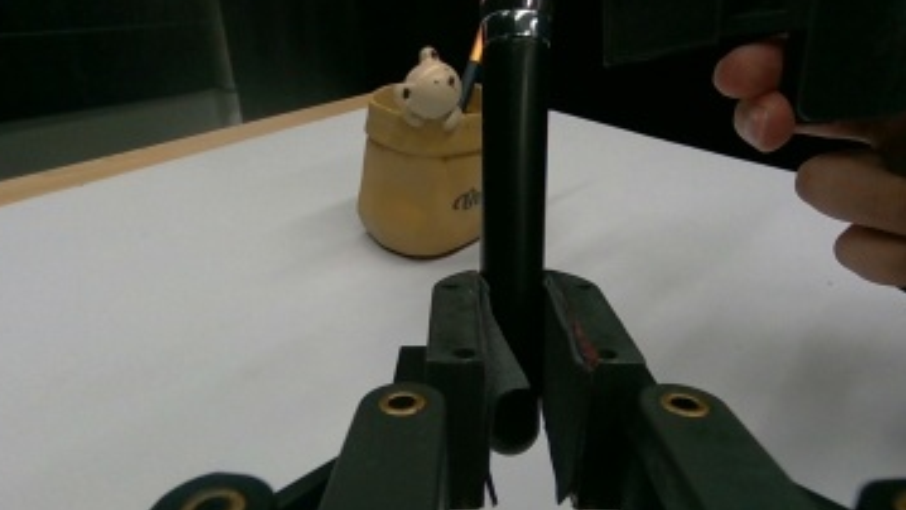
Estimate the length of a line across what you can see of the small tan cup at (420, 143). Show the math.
Real size: about 10.3 cm
Edges: (420, 54), (420, 258)
Size in pixels = 258 - 54 = 204 px
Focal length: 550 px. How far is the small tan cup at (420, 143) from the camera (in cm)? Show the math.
Distance = focal length * real size / size in pixels = 550 * 10.3 / 204 = 27.8 cm
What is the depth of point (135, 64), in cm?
146.5
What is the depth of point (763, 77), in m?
0.180
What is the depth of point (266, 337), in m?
0.248
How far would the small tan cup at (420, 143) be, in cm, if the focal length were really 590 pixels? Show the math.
Distance = focal length * real size / size in pixels = 590 * 10.3 / 204 = 29.8 cm
